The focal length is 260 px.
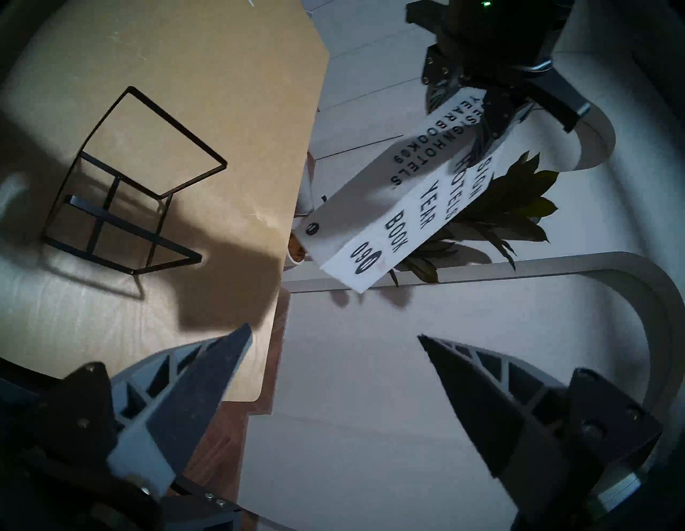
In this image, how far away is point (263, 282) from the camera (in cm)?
49.9

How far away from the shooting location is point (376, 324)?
1.487 meters

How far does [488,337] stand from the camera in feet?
3.989

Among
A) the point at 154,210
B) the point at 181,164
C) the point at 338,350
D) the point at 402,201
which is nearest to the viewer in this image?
the point at 402,201

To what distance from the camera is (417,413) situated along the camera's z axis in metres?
1.205

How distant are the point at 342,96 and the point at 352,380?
2.293 metres

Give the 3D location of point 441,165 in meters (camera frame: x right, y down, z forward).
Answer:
(0.081, -0.081, 0.199)

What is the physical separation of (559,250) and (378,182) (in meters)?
1.282

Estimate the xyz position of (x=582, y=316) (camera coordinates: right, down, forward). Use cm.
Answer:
(115.5, 23.2, 105.7)

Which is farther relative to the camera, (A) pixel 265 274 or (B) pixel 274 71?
(B) pixel 274 71

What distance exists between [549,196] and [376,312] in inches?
43.34

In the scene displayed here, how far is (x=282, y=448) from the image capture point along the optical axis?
120.2cm

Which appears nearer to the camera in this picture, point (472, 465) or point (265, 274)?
point (265, 274)

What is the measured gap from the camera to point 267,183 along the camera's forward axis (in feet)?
1.769

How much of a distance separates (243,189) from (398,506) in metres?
1.262

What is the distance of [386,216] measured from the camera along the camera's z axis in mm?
206

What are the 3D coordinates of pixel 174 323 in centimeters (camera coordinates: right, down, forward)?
(-22.1, 7.6, 32.9)

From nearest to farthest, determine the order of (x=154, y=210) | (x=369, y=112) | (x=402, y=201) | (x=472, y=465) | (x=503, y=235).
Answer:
(x=402, y=201)
(x=154, y=210)
(x=472, y=465)
(x=503, y=235)
(x=369, y=112)

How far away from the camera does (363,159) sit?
2.113m

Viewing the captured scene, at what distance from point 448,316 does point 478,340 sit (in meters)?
0.187

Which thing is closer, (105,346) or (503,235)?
(105,346)

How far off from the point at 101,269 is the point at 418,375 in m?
1.339

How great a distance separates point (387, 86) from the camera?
6.758 feet
